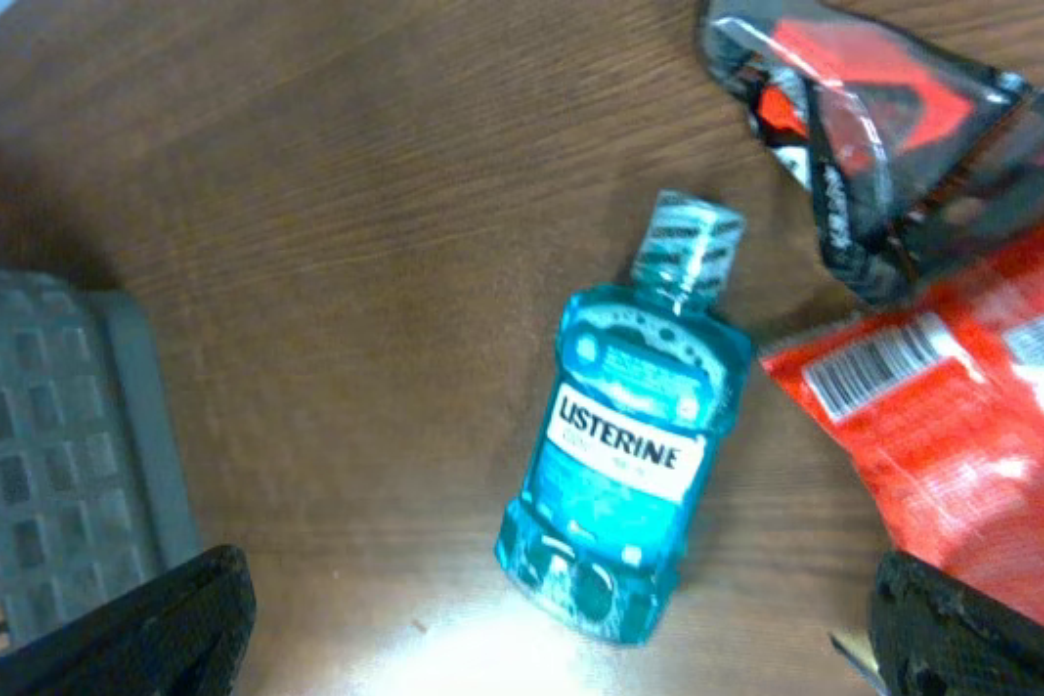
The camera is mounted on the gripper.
[request] In the picture, would the bottle be moved right or left to get to the barcode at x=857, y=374?
Options: left | right
[reply] right
[request] Is the barcode narrow enough to fit between gripper fingers that open to 3 cm?
Options: Yes | No
[reply] Yes
